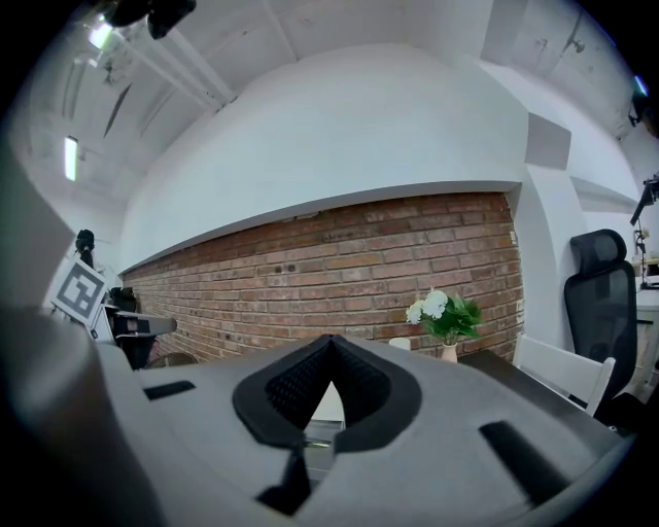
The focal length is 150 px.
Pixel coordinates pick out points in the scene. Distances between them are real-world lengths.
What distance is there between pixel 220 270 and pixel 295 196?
64.3 centimetres

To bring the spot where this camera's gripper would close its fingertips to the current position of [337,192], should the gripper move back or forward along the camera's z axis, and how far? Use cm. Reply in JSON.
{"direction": "forward", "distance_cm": 41.8}

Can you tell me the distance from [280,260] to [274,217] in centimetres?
20.0

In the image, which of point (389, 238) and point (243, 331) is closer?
point (389, 238)

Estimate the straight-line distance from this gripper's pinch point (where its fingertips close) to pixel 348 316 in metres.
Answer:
0.528

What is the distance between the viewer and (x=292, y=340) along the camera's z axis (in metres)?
0.639

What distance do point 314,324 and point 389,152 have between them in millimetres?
749

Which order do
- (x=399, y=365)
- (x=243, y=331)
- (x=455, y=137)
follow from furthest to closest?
1. (x=243, y=331)
2. (x=455, y=137)
3. (x=399, y=365)

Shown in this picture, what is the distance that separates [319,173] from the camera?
0.550 metres

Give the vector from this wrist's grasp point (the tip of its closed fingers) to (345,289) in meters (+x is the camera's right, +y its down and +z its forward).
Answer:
(0.064, 0.073, 0.508)

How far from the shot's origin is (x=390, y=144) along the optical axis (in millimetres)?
495

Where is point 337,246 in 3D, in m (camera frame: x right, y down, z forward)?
(0.025, -0.051, 0.646)

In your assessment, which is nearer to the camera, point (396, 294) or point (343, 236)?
point (396, 294)

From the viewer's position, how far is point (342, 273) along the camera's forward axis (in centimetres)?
62.7

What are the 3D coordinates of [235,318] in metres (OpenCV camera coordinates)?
(-0.523, 0.327, 0.733)

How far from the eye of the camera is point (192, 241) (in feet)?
2.537

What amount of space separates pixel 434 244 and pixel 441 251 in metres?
0.041

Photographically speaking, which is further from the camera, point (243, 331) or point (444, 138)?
point (243, 331)

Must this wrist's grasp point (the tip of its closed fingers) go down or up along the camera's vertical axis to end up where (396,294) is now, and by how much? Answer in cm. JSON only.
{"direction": "down", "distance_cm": 8.8}

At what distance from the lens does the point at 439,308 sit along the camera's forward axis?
359 millimetres

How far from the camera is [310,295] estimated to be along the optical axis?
647 mm

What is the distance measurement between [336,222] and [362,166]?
25.4cm

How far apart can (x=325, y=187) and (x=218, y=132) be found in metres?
1.165

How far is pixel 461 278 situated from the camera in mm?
504

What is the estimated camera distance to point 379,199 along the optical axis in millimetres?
570

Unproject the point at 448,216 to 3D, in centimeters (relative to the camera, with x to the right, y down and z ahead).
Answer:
(48.8, -17.5, 54.5)

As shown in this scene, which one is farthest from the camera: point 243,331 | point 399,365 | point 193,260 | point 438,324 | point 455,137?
point 193,260
